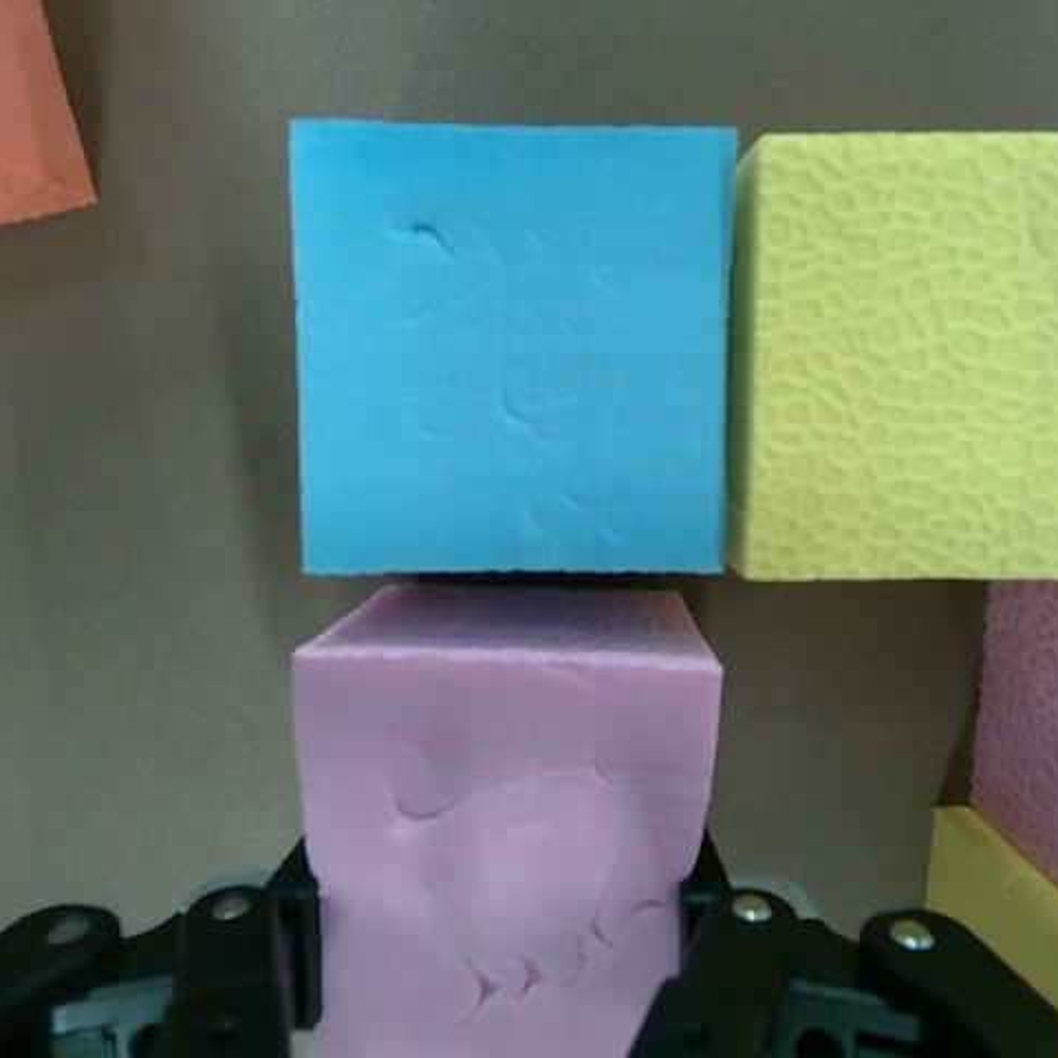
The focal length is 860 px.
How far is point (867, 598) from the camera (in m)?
0.182
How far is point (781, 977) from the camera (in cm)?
9.7
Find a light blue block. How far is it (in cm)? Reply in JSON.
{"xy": [508, 340], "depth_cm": 11.2}
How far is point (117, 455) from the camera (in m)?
0.172
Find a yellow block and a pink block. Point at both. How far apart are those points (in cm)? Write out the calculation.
Yellow block: at (968, 353), depth ≈ 11.2 cm
Pink block: at (508, 829), depth ≈ 12.0 cm
Offset in the image plane ≈ 9.0 cm
Depth offset = 12.0 - 11.2 = 0.8 cm
Straight-line distance = √(offset in the image plane² + depth offset²) = √(9.0² + 0.8²) = 9.0 cm
